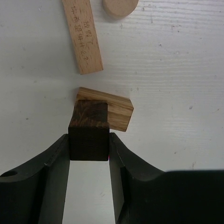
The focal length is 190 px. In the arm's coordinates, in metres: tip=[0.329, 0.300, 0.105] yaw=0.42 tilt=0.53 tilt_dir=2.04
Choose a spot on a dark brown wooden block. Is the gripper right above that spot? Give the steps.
Dark brown wooden block: at (89, 133)
Spot straight below the gripper: (89, 137)
Offset right in the picture ≈ 0.001 m
Offset up in the picture ≈ 0.009 m
Picture right, in the arm's axes = (cos(yaw), sin(yaw)) = (cos(0.42), sin(0.42)) = (0.913, 0.408)
Picture up, in the arm's axes = (-sin(yaw), cos(yaw)) = (-0.408, 0.913)
Move = offset right × picture right + offset up × picture up = 0.001 × (0.913, 0.408) + 0.009 × (-0.408, 0.913) = (-0.003, 0.009) m
Target = tip + move = (0.329, 0.300) + (-0.003, 0.009) = (0.326, 0.309) m
Length of the move = √((-0.003)² + 0.009²) = 0.009 m
Lined up (within 0.02 m)? 0.009 < 0.02, so yes
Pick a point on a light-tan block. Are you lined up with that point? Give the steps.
Light-tan block: at (116, 111)
Spot straight below the gripper: (89, 137)
Offset right in the picture ≈ 0.024 m
Offset up in the picture ≈ 0.006 m
Picture right, in the arm's axes = (cos(yaw), sin(yaw)) = (cos(0.42), sin(0.42)) = (0.913, 0.408)
Picture up, in the arm's axes = (-sin(yaw), cos(yaw)) = (-0.408, 0.913)
Move = offset right × picture right + offset up × picture up = 0.024 × (0.913, 0.408) + 0.006 × (-0.408, 0.913) = (0.019, 0.015) m
Target = tip + move = (0.329, 0.300) + (0.019, 0.015) = (0.348, 0.315) m
Length of the move = √(0.019² + 0.015²) = 0.024 m
Lined up (within 0.02 m)? 0.024 ≥ 0.02, so no
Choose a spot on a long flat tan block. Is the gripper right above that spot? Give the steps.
Long flat tan block: at (81, 33)
Spot straight below the gripper: (89, 137)
Offset right in the picture ≈ -0.009 m
Offset up in the picture ≈ 0.080 m
Picture right, in the arm's axes = (cos(yaw), sin(yaw)) = (cos(0.42), sin(0.42)) = (0.913, 0.408)
Picture up, in the arm's axes = (-sin(yaw), cos(yaw)) = (-0.408, 0.913)
Move = offset right × picture right + offset up × picture up = -0.009 × (0.913, 0.408) + 0.080 × (-0.408, 0.913) = (-0.041, 0.069) m
Target = tip + move = (0.329, 0.300) + (-0.041, 0.069) = (0.288, 0.369) m
Length of the move = √((-0.041)² + 0.069²) = 0.080 m
Lined up (within 0.02 m)? 0.080 ≥ 0.02, so no
